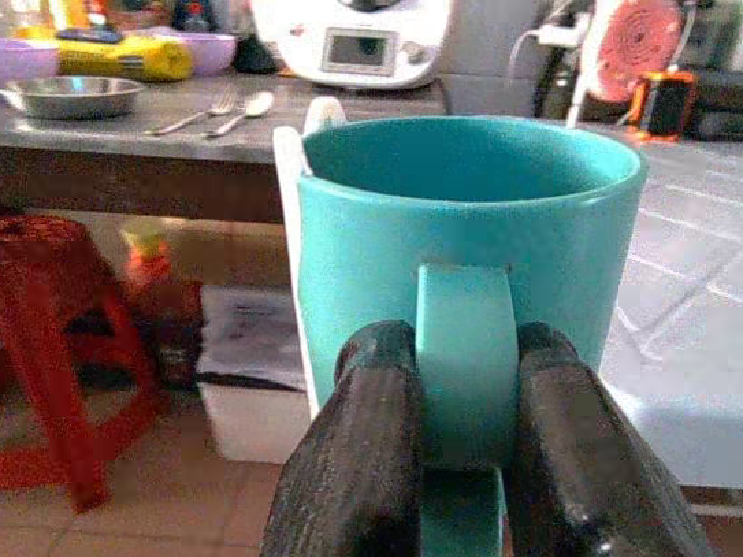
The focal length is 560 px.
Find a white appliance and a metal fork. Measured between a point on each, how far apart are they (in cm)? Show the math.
White appliance: at (386, 47), depth ≈ 90.4 cm
Metal fork: at (222, 106), depth ≈ 75.4 cm
Offset across the image ≈ 26.7 cm
Depth offset = 90.4 − 75.4 = 15.0 cm
Distance = √(offset across the image² + depth offset²) = √(26.7² + 15.0²) = 30.6 cm
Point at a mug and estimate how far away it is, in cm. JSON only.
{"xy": [471, 229], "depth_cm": 9.1}
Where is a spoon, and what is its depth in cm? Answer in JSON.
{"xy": [260, 101], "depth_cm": 72.8}
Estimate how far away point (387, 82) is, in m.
0.894
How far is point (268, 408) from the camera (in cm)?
105.2
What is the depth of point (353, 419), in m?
0.068
